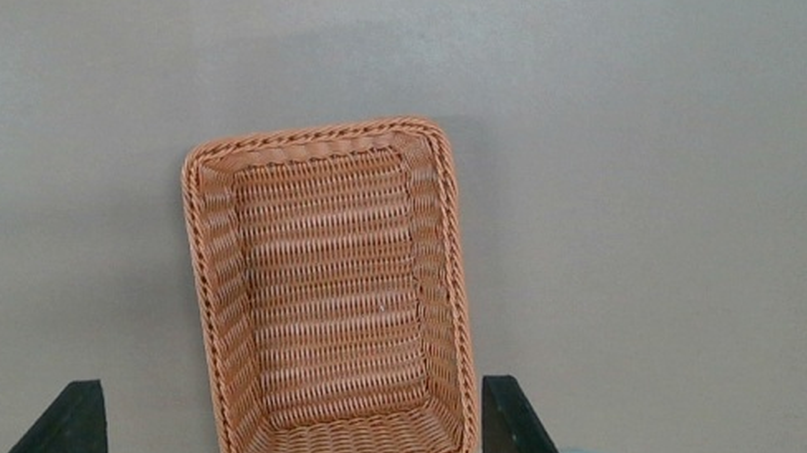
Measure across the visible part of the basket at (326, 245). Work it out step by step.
True size ≈ 24.1 cm
Opposite edges: (204, 321), (463, 289)
Apparent size = √((463 − 204)² + (321 − 289)²) = 261 px
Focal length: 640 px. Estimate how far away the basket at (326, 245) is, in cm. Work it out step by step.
Depth = focal length × true size / apparent size = 640 × 24.1 / 261 = 59.1 cm
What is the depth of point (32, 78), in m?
0.631
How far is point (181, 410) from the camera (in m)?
0.660
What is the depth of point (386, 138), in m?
0.606
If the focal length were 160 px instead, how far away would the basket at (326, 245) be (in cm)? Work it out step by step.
Depth = focal length × true size / apparent size = 160 × 24.1 / 261 = 14.8 cm
